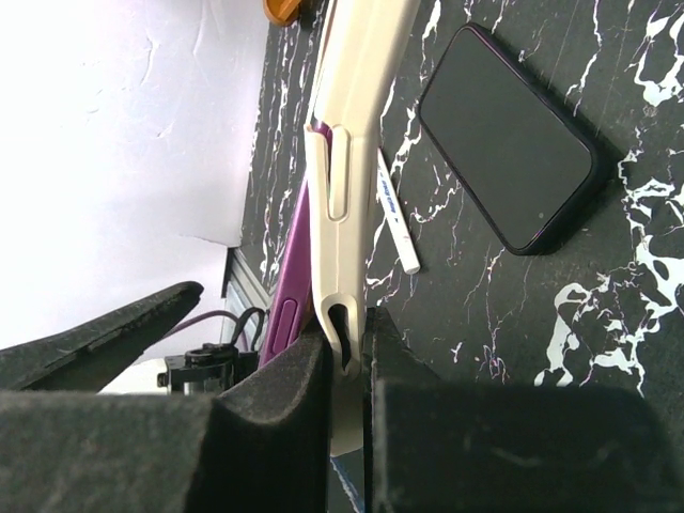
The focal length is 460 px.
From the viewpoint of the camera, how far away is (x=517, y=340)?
268 mm

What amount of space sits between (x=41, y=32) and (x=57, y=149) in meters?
0.137

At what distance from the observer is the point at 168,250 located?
741mm

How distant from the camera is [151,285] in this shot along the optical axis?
75.0 centimetres

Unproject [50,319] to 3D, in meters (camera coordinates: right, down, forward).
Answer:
(-0.422, 0.091, 0.702)

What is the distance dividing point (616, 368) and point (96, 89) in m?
0.664

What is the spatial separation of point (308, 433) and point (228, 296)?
0.780 metres

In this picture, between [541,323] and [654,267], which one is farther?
[541,323]

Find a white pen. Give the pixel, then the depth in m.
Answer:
(393,213), 0.371 m

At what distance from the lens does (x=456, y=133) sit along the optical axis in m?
0.301

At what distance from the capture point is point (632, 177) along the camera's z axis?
0.210m

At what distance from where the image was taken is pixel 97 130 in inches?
25.20

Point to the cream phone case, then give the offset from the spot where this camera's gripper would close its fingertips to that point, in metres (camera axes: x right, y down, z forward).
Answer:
(350, 160), offset (-0.002, -0.038, -0.058)

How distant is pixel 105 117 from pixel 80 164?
0.235ft

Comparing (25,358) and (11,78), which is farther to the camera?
(11,78)

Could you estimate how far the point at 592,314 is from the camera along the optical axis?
0.227m

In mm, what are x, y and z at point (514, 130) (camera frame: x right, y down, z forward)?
(99, -72, 257)

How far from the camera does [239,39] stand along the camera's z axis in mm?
673

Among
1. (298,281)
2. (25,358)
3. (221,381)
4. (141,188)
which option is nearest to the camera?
(298,281)
